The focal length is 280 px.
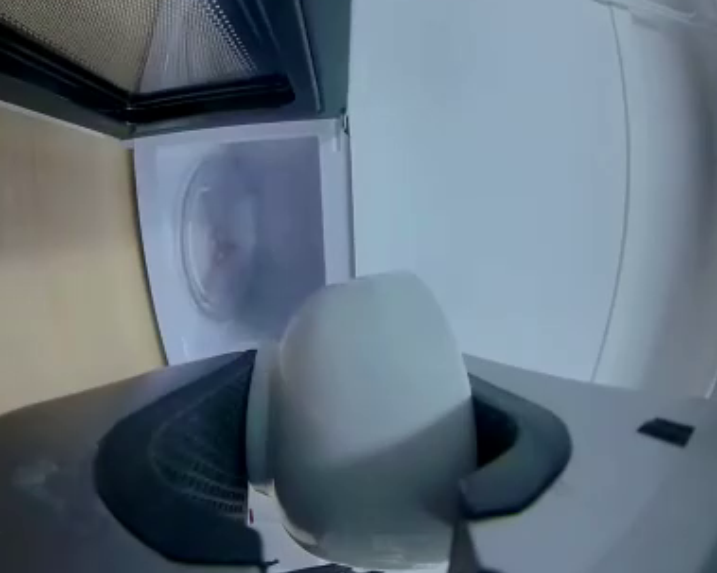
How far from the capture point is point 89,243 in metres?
0.187

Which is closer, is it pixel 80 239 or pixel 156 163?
pixel 80 239

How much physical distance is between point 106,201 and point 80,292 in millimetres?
88

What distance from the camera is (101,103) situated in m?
0.124

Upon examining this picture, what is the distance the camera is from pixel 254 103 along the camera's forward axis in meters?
0.170

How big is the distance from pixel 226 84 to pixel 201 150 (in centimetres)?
11.7

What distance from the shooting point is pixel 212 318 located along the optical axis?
0.328 m

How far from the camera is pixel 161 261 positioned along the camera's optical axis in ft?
0.860

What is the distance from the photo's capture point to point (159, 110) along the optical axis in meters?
0.162

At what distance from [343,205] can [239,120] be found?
12.1 centimetres

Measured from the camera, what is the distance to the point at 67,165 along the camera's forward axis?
14.6 centimetres

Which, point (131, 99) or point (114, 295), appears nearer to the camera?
point (131, 99)

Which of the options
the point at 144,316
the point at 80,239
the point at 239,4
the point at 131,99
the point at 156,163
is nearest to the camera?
the point at 239,4

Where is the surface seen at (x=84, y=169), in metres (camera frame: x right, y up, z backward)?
(-0.233, 0.085, -0.165)

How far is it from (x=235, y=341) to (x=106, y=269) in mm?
174

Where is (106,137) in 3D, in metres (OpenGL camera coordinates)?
(-0.235, 0.125, -0.181)

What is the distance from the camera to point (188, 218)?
0.269m

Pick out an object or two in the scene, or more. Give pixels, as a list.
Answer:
- bowl [366, 413]
